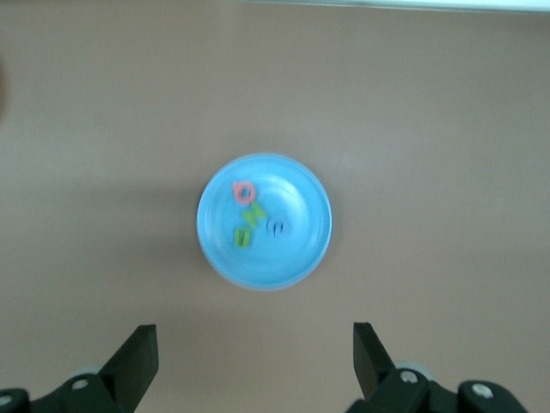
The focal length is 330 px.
**What is the Euclidean distance from the gripper fingertips to the blue plate at (264, 217)?**
34.6 cm

